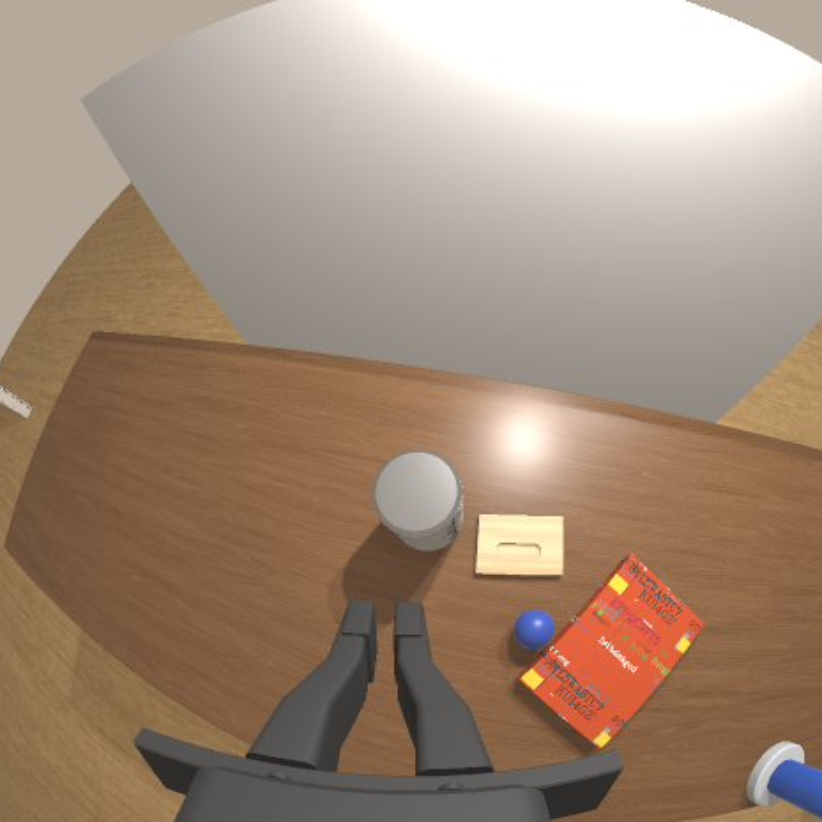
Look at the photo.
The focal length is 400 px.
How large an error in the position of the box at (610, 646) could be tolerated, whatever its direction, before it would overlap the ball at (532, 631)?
0.6cm

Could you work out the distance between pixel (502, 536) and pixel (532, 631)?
10.5cm

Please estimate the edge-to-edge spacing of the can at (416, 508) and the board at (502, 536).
1.7cm

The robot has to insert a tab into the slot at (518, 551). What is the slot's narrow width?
1.6cm

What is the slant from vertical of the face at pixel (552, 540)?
90°

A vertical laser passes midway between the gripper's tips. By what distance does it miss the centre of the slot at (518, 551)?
9.9cm

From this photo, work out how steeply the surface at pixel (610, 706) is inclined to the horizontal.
0°

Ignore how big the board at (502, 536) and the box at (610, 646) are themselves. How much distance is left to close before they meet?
4.1cm

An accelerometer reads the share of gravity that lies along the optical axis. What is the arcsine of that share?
62°

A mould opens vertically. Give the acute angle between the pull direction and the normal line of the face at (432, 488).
0°

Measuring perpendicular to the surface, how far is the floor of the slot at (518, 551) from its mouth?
0.4cm

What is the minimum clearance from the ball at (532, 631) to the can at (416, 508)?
10.3cm

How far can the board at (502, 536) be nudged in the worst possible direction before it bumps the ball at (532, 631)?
3.6cm

